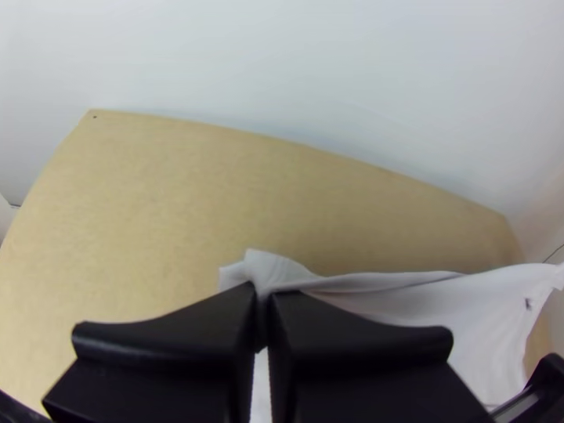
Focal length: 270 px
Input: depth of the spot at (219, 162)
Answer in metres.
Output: 0.394m or so.
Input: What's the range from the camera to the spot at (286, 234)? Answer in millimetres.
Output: I'd estimate 348mm.
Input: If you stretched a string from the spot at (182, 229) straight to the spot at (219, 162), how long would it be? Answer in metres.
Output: Straight line: 0.136m.
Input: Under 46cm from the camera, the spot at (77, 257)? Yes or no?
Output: Yes
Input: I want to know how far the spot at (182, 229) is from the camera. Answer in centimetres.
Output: It's roughly 30.0cm from the lens.
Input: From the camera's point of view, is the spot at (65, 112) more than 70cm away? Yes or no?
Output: No
